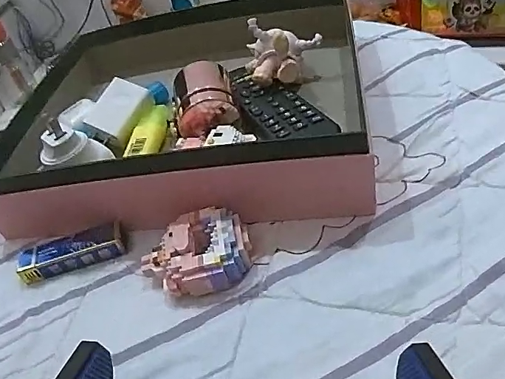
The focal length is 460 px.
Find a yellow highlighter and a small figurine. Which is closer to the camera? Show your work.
Yellow highlighter: pixel (148, 137), depth ≈ 33.5 cm
Small figurine: pixel (205, 250), depth ≈ 25.1 cm
Comparison: 25.1 < 33.5
Closer to the camera: small figurine
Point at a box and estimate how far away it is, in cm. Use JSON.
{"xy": [324, 176], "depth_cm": 24.8}
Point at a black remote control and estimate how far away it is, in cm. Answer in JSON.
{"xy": [275, 110], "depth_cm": 31.7}
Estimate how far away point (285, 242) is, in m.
0.265
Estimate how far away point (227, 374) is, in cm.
21.7
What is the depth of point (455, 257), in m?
0.229
